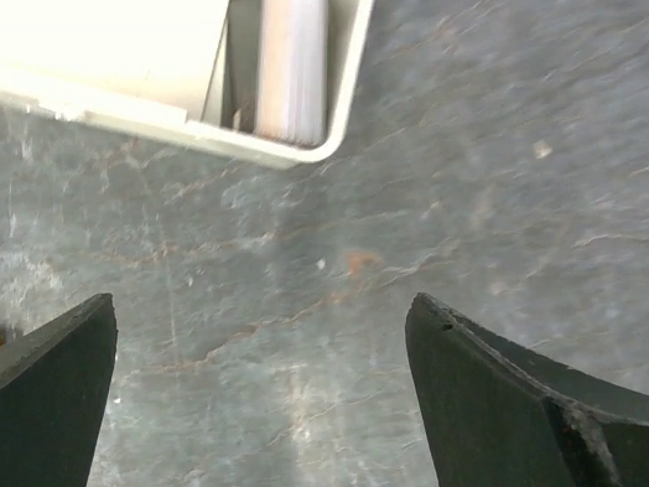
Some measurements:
From where this photo was taken, how far away is pixel x=259, y=248, in millimetres? A rough figure will do. Number only. 295
From where the camera is, is pixel x=460, y=428 the more distant one compared to pixel x=370, y=174? no
camera to pixel x=295, y=3 distance pls
(Unit: millimetres) A rough figure will do. Number only. 247
Pixel x=239, y=179 or pixel x=493, y=414: which one is nearer the camera? pixel x=493, y=414
Give me the depth of pixel x=395, y=332. (Unit: millimetres) A rough figure will do. Number only. 305
